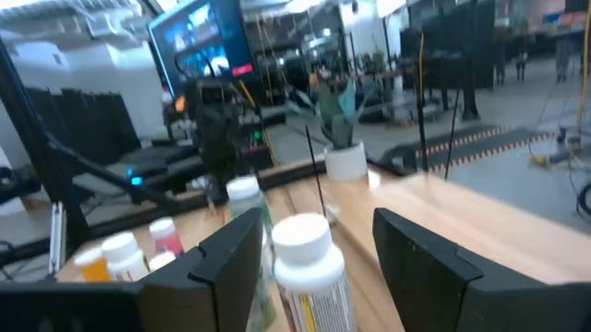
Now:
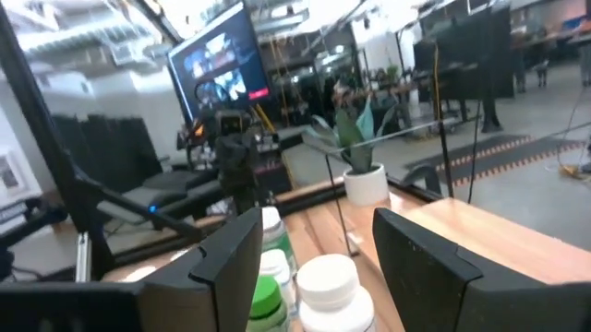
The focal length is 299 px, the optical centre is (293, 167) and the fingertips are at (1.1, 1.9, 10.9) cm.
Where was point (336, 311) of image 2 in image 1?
[307, 264]
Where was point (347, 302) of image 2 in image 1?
[319, 257]
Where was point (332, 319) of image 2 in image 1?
[304, 271]
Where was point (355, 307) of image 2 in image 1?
[327, 262]
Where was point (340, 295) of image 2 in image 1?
[312, 249]
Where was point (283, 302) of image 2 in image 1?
[261, 266]
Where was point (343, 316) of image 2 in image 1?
[314, 269]
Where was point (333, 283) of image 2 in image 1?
[306, 238]
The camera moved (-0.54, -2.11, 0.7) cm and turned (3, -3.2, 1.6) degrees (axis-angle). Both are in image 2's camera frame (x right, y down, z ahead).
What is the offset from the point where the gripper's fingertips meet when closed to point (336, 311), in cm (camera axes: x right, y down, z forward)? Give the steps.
Match in image 1: (307, 264)
Lens distortion: small
Without the rotation = (307, 264) rotated by (-3, 3.2, -1.6) degrees = (327, 281)
Parallax in y = 281 − 311 = -30 px
Pixels from centre = 281 − 167 = 114 px
Depth = (focal length × move down − pixels from centre × move ahead) ÷ parallax = (299 × (-2.11) − 114 × 0.7) ÷ (-30) = (-630.89 − 79.8) ÷ (-30) = -710.69 ÷ (-30) = 23.7 cm
Right of the camera ≈ 3.4 cm
Down from the camera ≈ 11.6 cm
Offset = (right, down, depth) − fingertips = (3.4, 11.6, 23.7) − (1.1, 1.9, 10.9) = (2.3, 9.7, 12.8) cm
Would closing now pinch that exact spot? no
